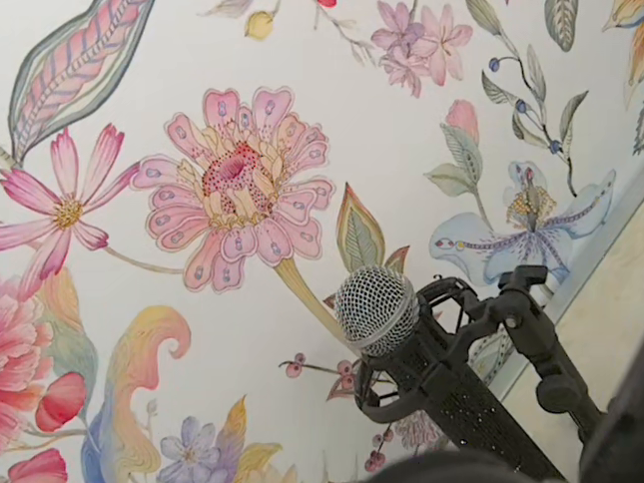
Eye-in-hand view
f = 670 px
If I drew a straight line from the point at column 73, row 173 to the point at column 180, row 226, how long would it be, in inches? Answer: 3.1
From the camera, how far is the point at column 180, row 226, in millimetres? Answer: 476
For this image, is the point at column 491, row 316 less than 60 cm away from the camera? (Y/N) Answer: Y
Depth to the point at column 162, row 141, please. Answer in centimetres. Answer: 46.5
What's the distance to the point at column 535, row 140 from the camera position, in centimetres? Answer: 63.2
